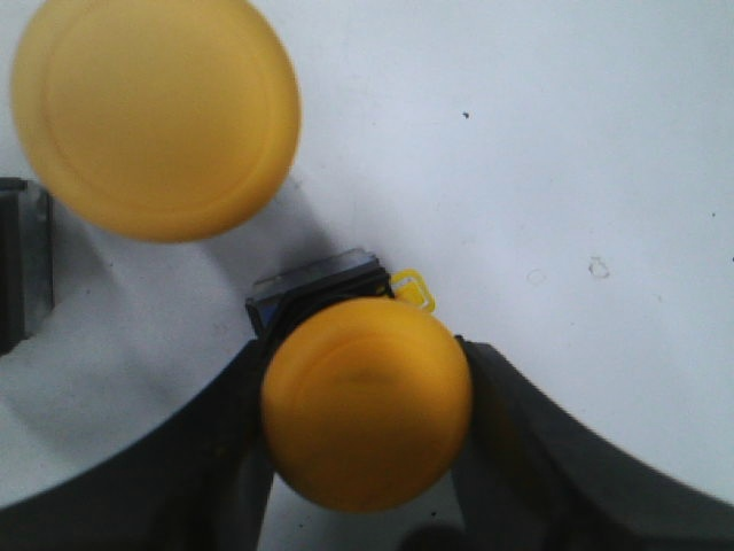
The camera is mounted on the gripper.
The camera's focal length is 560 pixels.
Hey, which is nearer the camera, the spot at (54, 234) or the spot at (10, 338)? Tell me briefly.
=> The spot at (10, 338) is closer to the camera.
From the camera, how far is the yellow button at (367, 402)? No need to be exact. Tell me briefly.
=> It's about 10 cm away.
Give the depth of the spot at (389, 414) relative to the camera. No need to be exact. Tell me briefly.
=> Depth: 10 cm.
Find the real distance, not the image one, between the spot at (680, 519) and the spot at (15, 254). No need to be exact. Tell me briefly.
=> The distance is about 13 cm.
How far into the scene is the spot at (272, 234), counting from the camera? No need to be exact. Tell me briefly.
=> Roughly 16 cm from the viewpoint.
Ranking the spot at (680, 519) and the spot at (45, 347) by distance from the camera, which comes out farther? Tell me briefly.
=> The spot at (45, 347), it's more distant.
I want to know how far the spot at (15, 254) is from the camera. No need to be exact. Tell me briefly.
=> About 12 cm from the camera.
